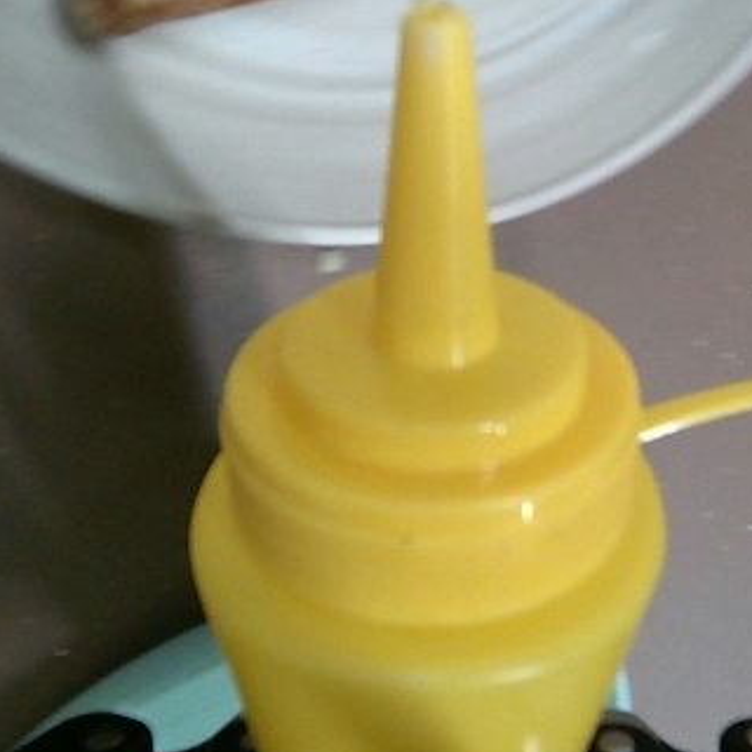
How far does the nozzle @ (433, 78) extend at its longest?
32 millimeters
